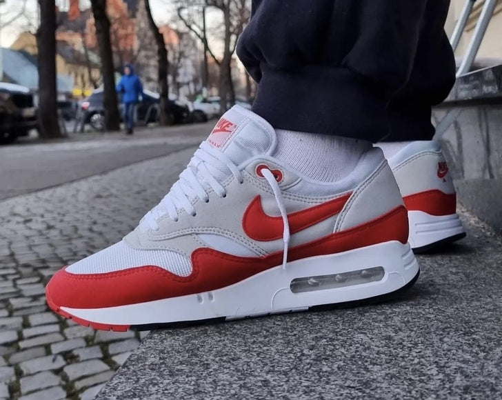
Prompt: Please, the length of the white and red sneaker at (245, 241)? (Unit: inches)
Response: 11.2

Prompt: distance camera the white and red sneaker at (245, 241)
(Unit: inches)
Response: 28.6

